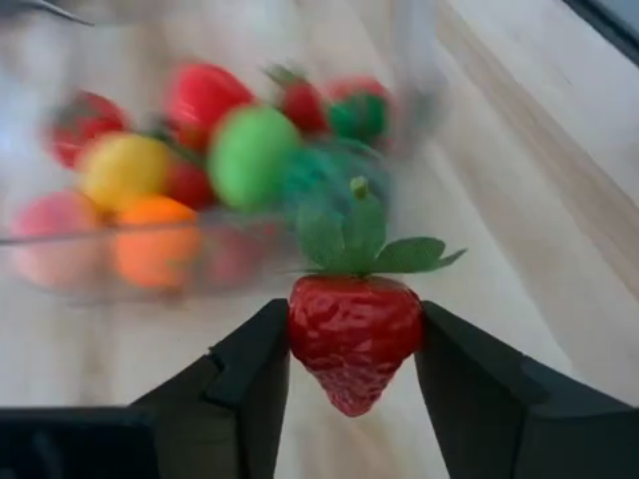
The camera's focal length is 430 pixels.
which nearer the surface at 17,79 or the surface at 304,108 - the surface at 304,108
